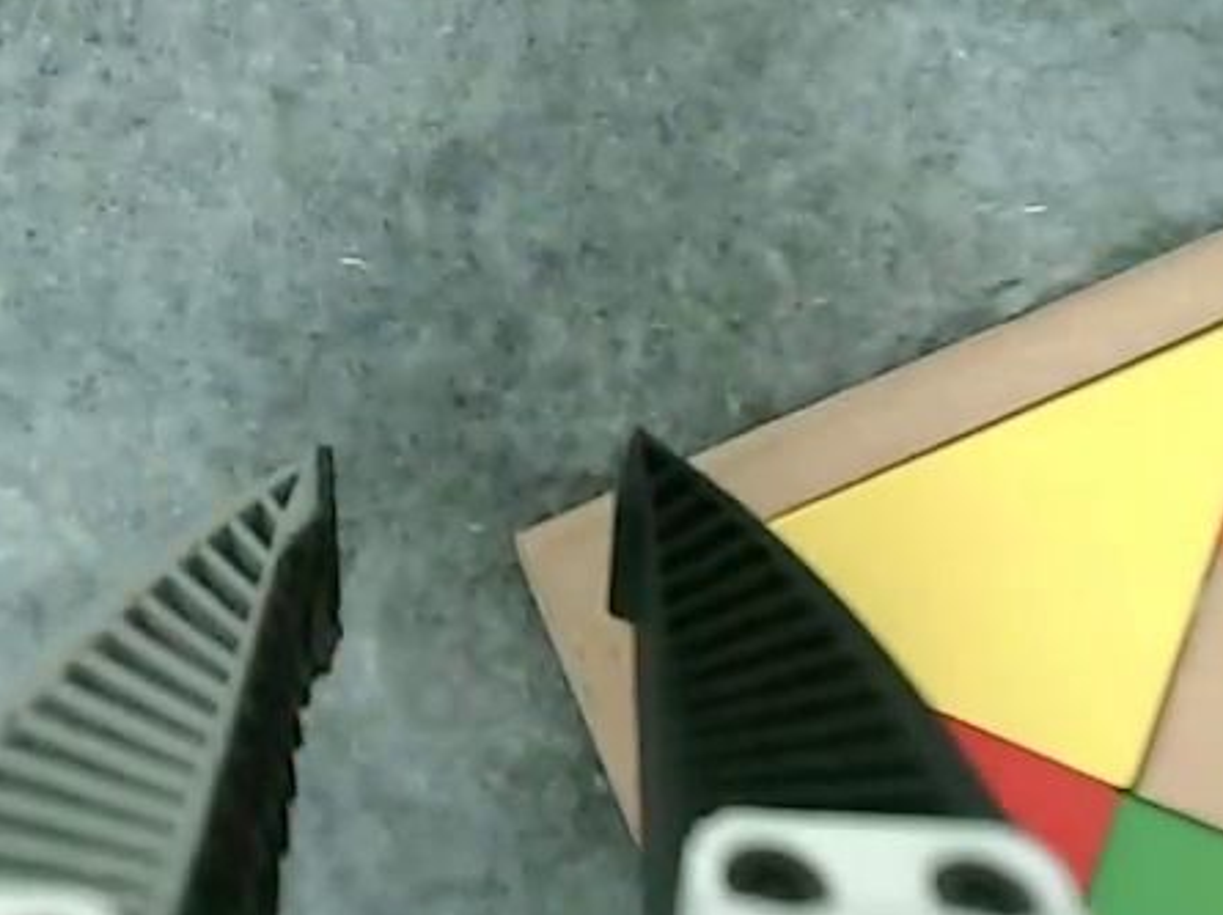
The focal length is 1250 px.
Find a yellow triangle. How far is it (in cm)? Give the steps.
Position in the image: (1020, 564)
Edges: (1029, 409), (1158, 709)
Apparent size = sqrt((1158 - 1029)^2 + (709 - 409)^2) = 327 px
True size: about 3.8 cm
Distance from the camera = focal length * true size / apparent size = 1250 * 3.8 / 327 = 14.5 cm
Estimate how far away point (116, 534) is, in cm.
14.1
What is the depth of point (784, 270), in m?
0.153
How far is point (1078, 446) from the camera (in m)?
0.150
